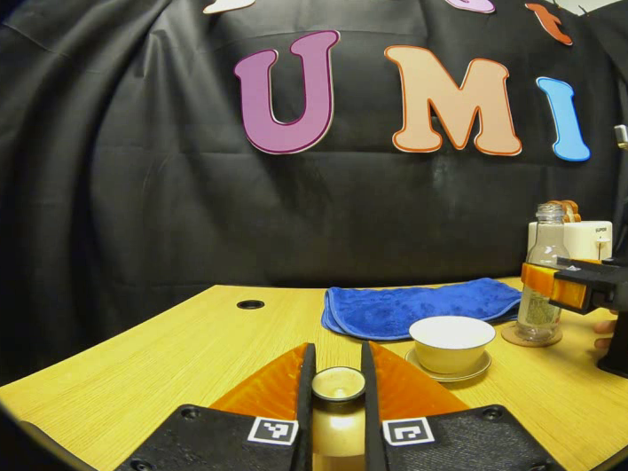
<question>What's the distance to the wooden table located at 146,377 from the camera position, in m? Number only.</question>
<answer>0.225</answer>
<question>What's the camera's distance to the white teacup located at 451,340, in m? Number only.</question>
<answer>0.222</answer>
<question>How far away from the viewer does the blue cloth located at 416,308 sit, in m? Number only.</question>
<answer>0.381</answer>
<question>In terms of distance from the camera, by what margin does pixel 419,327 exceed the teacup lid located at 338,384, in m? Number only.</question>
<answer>0.146</answer>
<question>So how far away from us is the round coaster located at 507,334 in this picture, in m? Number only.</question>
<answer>0.290</answer>
